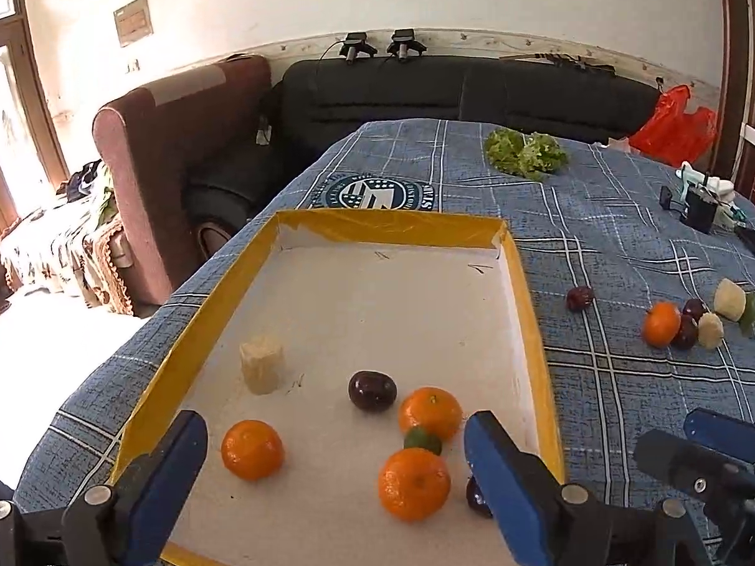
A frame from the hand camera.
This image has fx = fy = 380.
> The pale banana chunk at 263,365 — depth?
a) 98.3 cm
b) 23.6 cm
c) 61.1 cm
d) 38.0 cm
b
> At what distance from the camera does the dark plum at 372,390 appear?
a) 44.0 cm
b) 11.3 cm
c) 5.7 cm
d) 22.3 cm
d
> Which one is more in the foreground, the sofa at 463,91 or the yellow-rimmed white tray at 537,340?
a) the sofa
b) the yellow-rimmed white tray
b
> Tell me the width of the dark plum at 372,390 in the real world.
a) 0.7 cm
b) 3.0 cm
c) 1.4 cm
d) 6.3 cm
b
